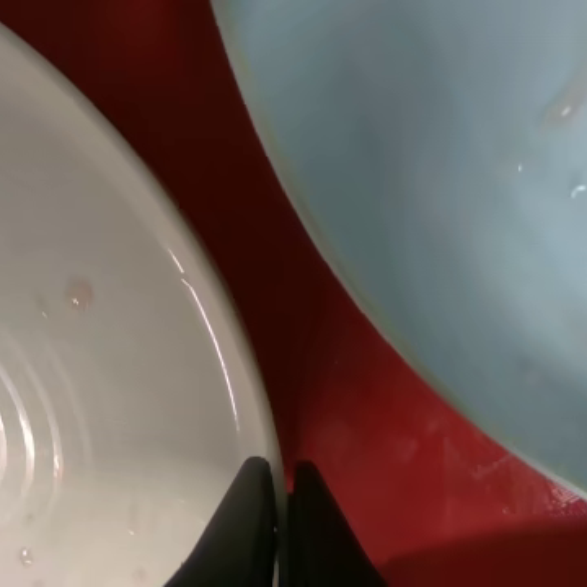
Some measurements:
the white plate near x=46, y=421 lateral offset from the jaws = left by 5.0 cm
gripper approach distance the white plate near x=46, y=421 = 1.9 cm
